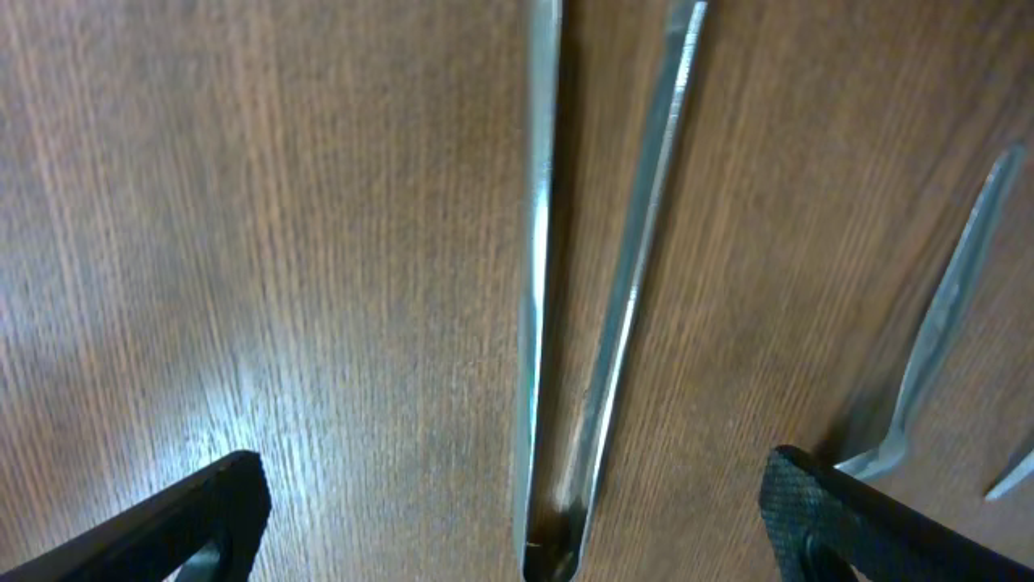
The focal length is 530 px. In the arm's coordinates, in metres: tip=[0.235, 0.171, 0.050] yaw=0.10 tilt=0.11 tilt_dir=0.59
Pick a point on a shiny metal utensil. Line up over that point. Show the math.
Shiny metal utensil: pixel (878, 461)
Going straight down, the gripper lands at: (495, 322)
Offset right in the picture ≈ 0.138 m
Offset up in the picture ≈ -0.061 m
Picture right, in the arm's axes = (cos(yaw), sin(yaw)) = (cos(0.10), sin(0.10)) = (0.995, 0.100)
Picture up, in the arm's axes = (-sin(yaw), cos(yaw)) = (-0.100, 0.995)
Move = offset right · picture right + offset up · picture up = 0.138 · (0.995, 0.100) + (-0.061) · (-0.100, 0.995) = (0.143, -0.047) m
Target = tip + move = (0.235, 0.171) + (0.143, -0.047) = (0.378, 0.124) m
Distance to move = √(0.143² + (-0.047)²) = 0.151 m
Lined up before the move (within 0.02 m)? 0.151 ≥ 0.02, so no
